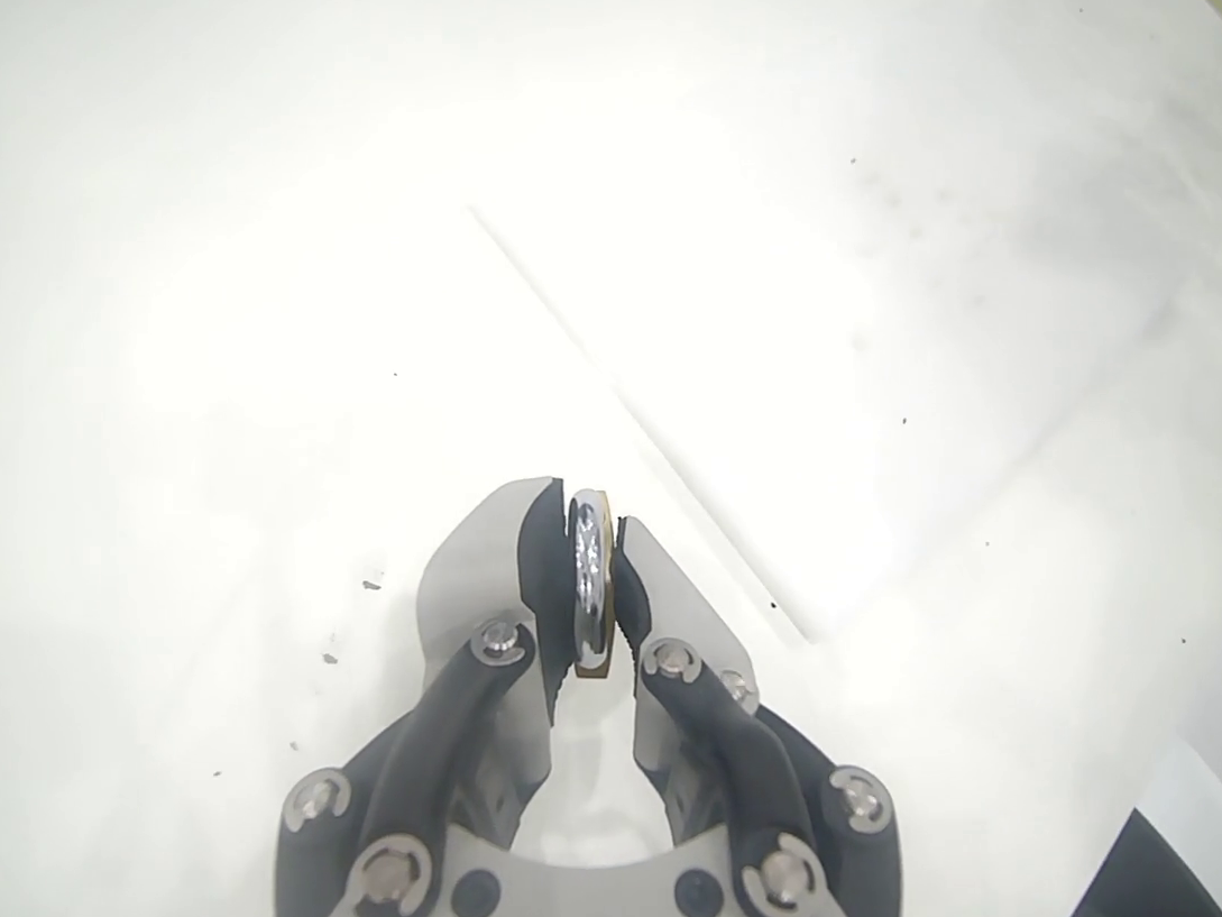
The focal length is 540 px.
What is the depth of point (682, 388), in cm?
19.1
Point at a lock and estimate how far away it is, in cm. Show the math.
Location: (589, 597)
Opposite edges: (591, 489), (591, 678)
Apparent size = 678 - 489 = 189 px
True size ≈ 4.0 cm
Depth = focal length * true size / apparent size = 540 * 4.0 / 189 = 11.4 cm
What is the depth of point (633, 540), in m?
0.119
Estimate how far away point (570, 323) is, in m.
0.188
